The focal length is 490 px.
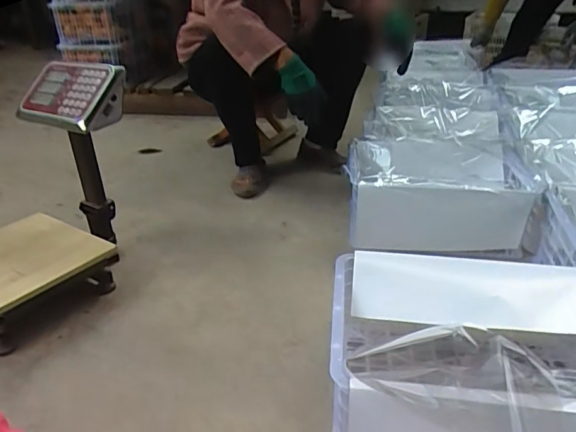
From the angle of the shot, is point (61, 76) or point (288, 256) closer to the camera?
point (61, 76)

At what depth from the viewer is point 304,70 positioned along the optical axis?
48.59 inches

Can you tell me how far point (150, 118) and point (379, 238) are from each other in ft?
4.78

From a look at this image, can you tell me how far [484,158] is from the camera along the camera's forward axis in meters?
1.31

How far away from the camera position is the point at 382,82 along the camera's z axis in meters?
2.04

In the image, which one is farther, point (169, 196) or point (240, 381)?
point (169, 196)

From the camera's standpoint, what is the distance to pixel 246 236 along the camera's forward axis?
131.1 centimetres

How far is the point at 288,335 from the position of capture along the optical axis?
0.93 meters

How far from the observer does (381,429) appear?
586mm

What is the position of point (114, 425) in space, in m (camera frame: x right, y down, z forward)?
(-0.268, 0.325, 0.741)

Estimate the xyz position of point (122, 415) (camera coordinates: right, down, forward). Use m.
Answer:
(-0.262, 0.316, 0.758)

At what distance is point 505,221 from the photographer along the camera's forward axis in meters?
1.17

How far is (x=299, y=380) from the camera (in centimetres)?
85.8

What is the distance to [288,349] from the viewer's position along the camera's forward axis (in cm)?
91.0

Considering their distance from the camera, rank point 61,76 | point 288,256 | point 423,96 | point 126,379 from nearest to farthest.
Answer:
point 126,379, point 61,76, point 288,256, point 423,96

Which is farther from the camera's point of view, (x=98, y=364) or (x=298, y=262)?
(x=298, y=262)

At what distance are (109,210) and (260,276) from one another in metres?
0.39

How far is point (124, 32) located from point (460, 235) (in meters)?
1.93

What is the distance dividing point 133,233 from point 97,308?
343 mm

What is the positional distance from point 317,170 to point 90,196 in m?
0.83

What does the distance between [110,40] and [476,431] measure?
231.7 cm

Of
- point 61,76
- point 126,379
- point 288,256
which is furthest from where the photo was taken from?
point 288,256

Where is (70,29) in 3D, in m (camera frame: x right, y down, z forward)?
(-1.070, -0.914, 2.336)
